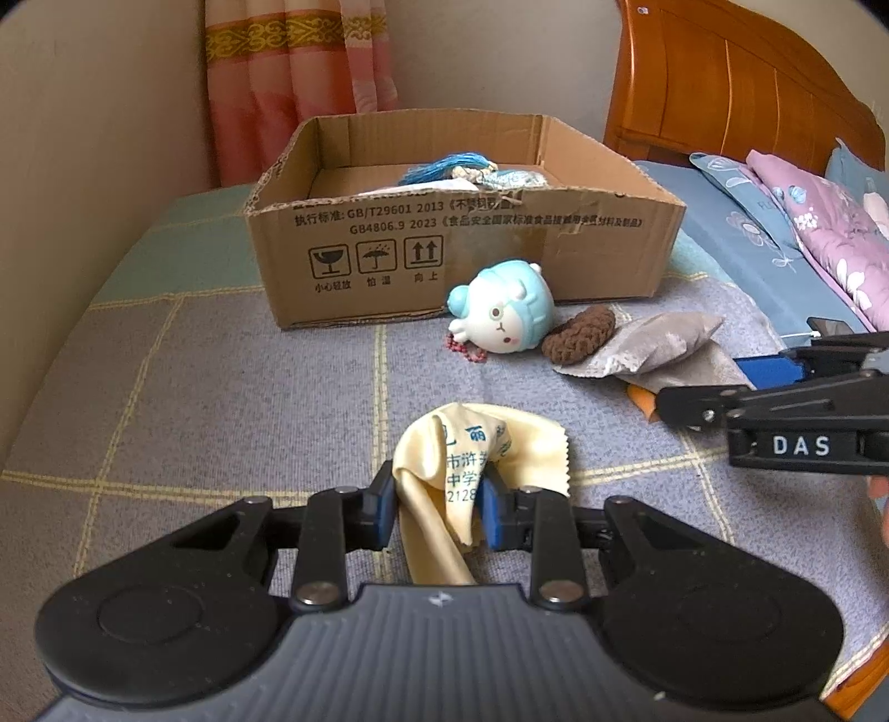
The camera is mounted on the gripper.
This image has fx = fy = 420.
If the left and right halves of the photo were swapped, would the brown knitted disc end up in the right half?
no
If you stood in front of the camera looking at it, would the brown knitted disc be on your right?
no
